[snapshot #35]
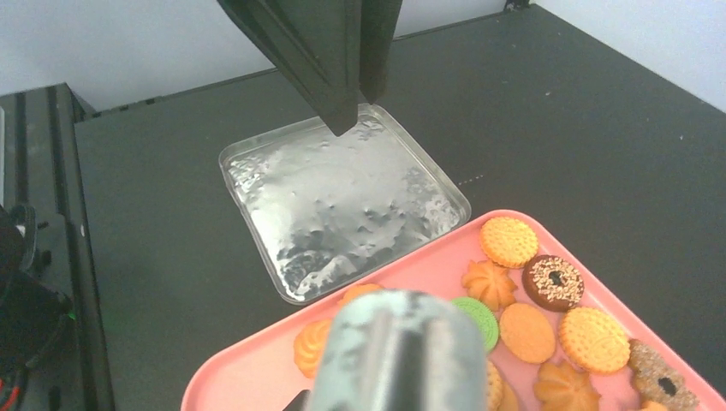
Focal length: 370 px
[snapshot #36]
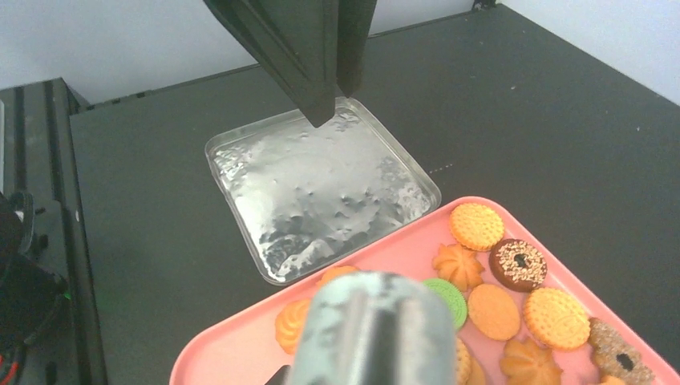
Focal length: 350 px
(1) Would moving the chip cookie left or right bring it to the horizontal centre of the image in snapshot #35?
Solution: left
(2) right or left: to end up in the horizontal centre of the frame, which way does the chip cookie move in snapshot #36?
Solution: left
